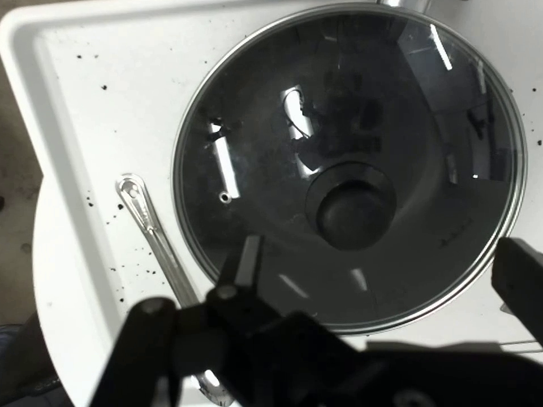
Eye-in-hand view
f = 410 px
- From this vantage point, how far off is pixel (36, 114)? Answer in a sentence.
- The camera is 40.8 cm from pixel (36, 114).
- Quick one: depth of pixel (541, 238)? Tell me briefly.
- Estimated at 41.3 cm.
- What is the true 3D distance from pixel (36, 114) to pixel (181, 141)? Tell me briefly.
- roughly 19.5 cm
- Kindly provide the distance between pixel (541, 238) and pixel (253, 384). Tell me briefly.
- approx 41.9 cm
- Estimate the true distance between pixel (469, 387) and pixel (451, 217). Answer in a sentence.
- They're about 24.2 cm apart.
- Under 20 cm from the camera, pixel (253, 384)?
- yep
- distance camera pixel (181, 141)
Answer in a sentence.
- It's about 30.0 cm away.
